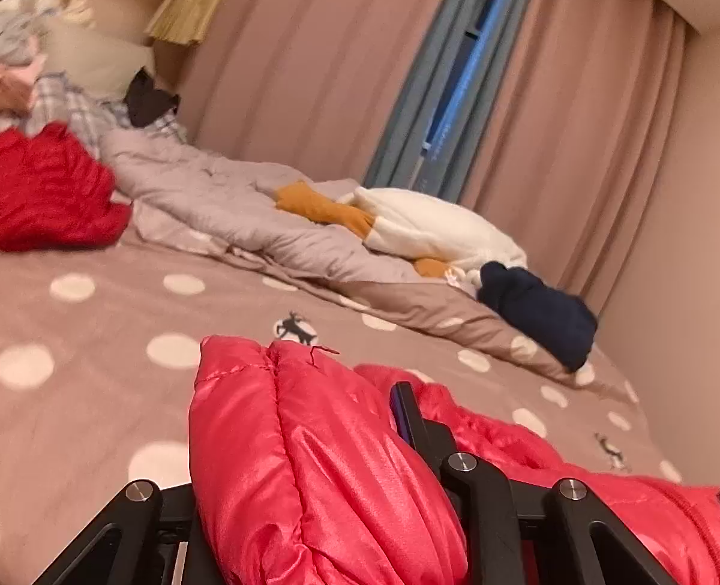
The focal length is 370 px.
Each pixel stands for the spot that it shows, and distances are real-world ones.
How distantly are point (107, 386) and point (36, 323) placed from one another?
13.8cm

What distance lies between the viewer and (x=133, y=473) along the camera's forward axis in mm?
220

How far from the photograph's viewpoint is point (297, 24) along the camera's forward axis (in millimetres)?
1291

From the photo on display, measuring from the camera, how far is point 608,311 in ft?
4.83

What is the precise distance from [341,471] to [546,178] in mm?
1601

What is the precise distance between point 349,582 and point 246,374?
58 mm

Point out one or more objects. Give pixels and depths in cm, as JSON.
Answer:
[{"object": "white plush toy", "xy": [434, 230], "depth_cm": 88.4}, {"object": "navy garment", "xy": [536, 320], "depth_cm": 74.3}, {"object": "dotted bedspread", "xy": [56, 368], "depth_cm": 26.5}, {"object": "pink puffer jacket", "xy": [320, 488], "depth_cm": 6.3}, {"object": "dark red jacket", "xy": [44, 188], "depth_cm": 43.0}, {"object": "crumpled grey duvet", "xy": [212, 188], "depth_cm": 90.0}]

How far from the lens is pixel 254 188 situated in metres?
1.14

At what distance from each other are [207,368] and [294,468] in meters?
0.04

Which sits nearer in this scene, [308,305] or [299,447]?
[299,447]

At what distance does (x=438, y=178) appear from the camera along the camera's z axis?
1415 mm

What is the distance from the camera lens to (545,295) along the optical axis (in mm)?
767

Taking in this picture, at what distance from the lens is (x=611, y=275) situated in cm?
144.1

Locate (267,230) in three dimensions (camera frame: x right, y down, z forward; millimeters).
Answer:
(-191, -129, 746)

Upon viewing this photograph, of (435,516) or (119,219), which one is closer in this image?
(435,516)

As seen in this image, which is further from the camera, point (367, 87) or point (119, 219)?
point (367, 87)

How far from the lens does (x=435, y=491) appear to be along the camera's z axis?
67mm

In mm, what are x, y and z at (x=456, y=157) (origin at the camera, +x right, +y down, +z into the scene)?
(387, -543, 1386)
